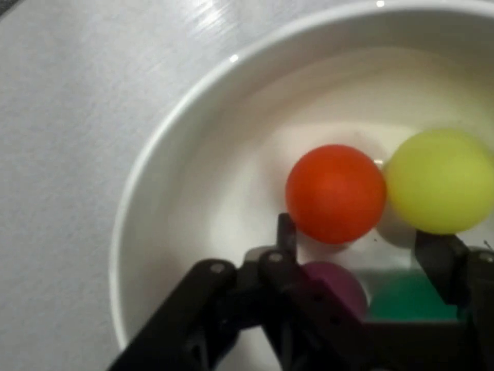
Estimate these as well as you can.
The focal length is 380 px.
Query: Which direction, right or left, would the yellow ball @ (442, 171) need to go to end up on the other side of the red-orange ball @ (335, 183) as seen by the camera?
A. right
B. left
Result: B.
Query: If the red-orange ball @ (335, 183) is to end up where the yellow ball @ (442, 171) is now, must it go right or left in the camera view?
A. left
B. right
Result: B.
